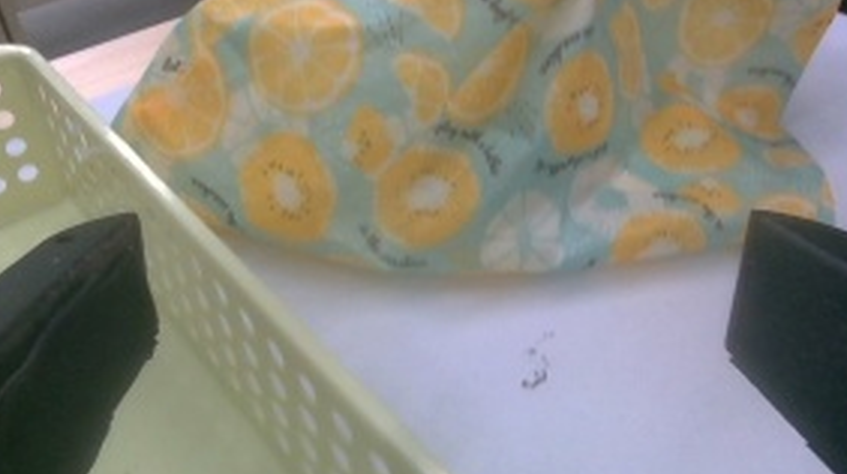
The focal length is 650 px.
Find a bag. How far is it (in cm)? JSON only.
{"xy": [521, 94], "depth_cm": 27.0}
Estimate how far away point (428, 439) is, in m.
0.23
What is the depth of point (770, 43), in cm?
33.1
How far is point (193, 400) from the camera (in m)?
0.25
